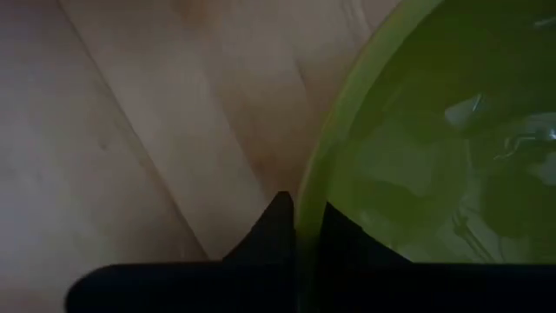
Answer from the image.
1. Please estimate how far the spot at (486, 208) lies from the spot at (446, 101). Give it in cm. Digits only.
6.1
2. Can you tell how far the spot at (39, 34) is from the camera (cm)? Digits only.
13.4
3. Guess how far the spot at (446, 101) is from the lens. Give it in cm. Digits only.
12.9
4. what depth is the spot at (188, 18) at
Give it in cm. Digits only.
14.1
